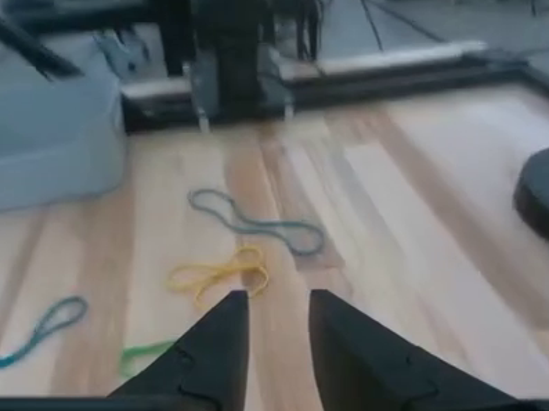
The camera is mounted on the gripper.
### Estimate the left/right move needed to align the gripper with the pale grey bin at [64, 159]. Use cm.
Just about 17.5 centimetres left.

### Tell me how much farther the gripper must advance to line up with the pale grey bin. Use cm.
Estimated 32.2 centimetres.

